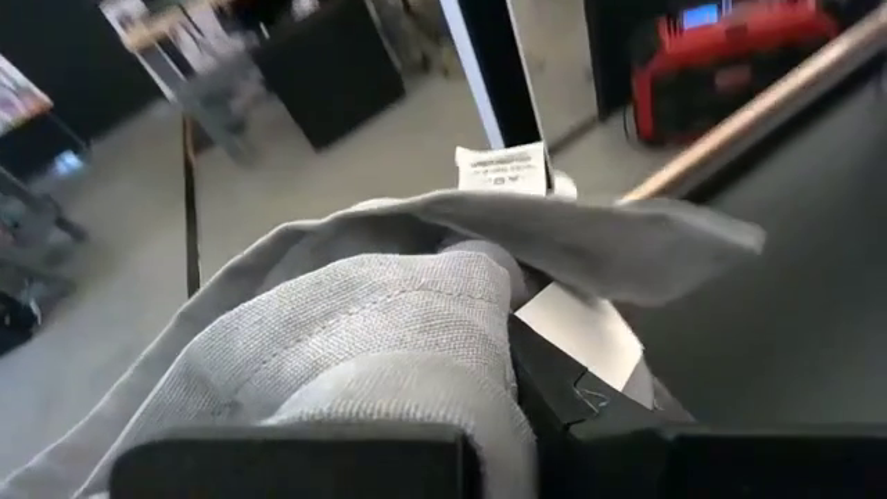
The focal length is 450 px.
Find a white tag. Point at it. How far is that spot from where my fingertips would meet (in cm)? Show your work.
Where the fingertips would meet: pixel (489, 332), depth ≈ 11.0 cm
White tag: pixel (502, 167), depth ≈ 13.9 cm
Forward = object depth - fingertip depth = 13.9 - 11.0 = 2.9 cm
Right of the fingertips ≈ 0.7 cm
Down from the fingertips ≈ -4.6 cm
Straight-line distance = √(forward² + right² + down²) = √(2.9² + 0.7² + (-4.6)²) = 5.5 cm
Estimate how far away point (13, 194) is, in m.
2.683
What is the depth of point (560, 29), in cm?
234.4
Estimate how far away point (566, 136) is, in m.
1.777
